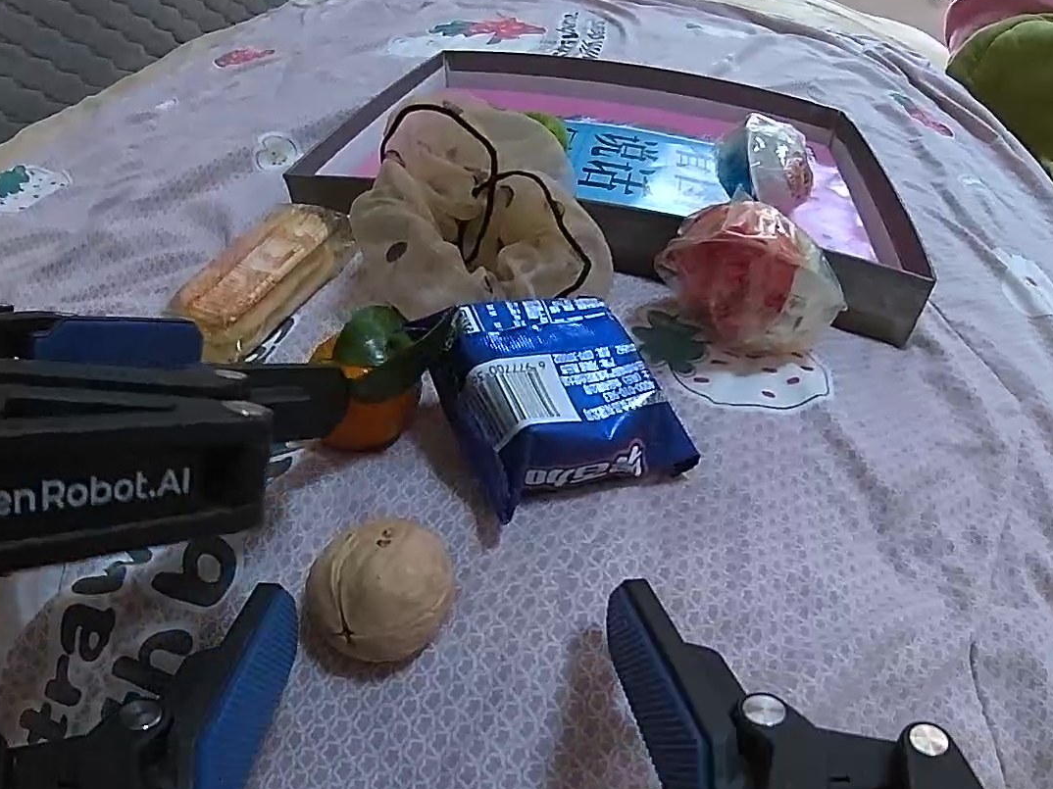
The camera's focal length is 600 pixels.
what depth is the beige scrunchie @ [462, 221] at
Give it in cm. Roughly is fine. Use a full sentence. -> The beige scrunchie @ [462, 221] appears at a camera distance of 21 cm.
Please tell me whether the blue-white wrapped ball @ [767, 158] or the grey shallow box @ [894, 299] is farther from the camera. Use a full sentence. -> Measured from the camera, the farther of the blue-white wrapped ball @ [767, 158] and the grey shallow box @ [894, 299] is the blue-white wrapped ball.
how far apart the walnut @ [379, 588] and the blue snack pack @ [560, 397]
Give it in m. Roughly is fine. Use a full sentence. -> From the walnut @ [379, 588] to the blue snack pack @ [560, 397] it is 0.07 m.
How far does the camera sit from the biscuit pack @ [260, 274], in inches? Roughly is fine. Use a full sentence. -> Seen from the camera, the biscuit pack @ [260, 274] lies at a depth of 9 in.
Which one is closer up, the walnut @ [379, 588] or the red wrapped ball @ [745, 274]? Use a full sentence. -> Depth-wise, of the walnut @ [379, 588] and the red wrapped ball @ [745, 274], the nearer is the walnut.
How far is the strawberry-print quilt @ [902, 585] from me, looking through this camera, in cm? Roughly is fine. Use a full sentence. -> The estimated depth of the strawberry-print quilt @ [902, 585] from the camera is 13 cm.
